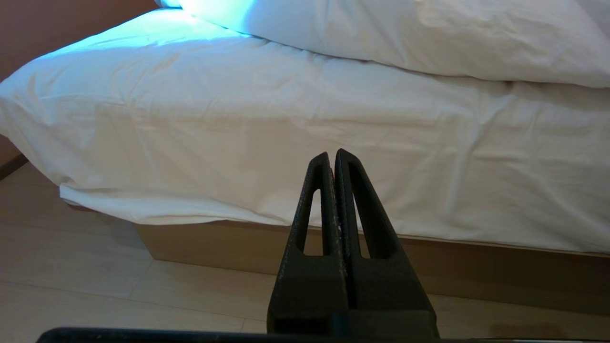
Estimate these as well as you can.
Report the depth value at pixel 184,122. Measure in millimetres. A rough figure will do. Return JSON.

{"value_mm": 535}

Is the distance from the camera to pixel 241,306 greater than the distance to pixel 544,172? Return JSON.

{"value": true}

How far into the scene is pixel 401,70, counting from the camera? Measure in millimetres. A rough figure will do. Return JSON.

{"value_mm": 496}

Which is closer to where the photo was taken from, pixel 25,239 or pixel 503,243? Return JSON.

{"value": "pixel 503,243"}

In the actual world, pixel 184,122 is how far from pixel 544,172? Measure in millimetres. A rough figure will do. Return JSON.

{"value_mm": 569}

Give me the range from the camera to pixel 326,68. Measure in millimetres. A rough figure will do. Return JSON.

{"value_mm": 541}

